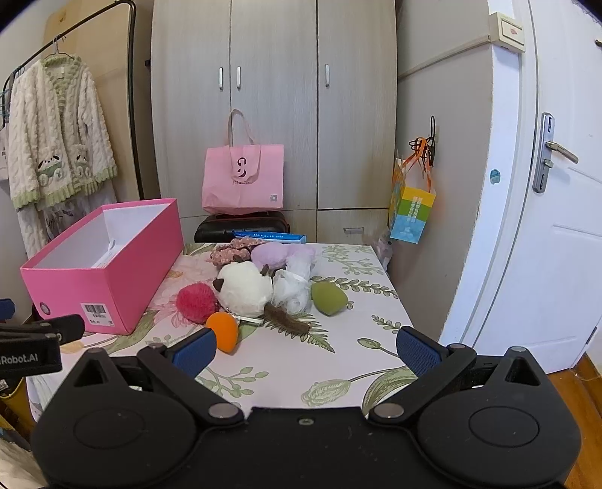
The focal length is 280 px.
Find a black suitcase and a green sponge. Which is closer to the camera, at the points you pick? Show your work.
Black suitcase: pixel (218, 228), depth ≈ 100.8 cm
Green sponge: pixel (329, 299), depth ≈ 37.5 cm
Depths: 37.5 < 100.8
Closer: green sponge
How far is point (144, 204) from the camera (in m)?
0.51
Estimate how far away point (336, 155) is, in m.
1.11
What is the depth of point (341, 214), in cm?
125.1
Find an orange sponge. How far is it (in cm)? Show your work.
Location: (222, 323)
Opposite edges: (214, 312), (233, 348)
Size in the image = √((233 - 214)² + (348 - 312)²) = 41 px
Real size ≈ 4.9 cm
Depth = focal length · real size / size in the image = 280 · 4.9 / 41 = 33.5 cm
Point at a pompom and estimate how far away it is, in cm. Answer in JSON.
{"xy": [195, 301], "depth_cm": 35.0}
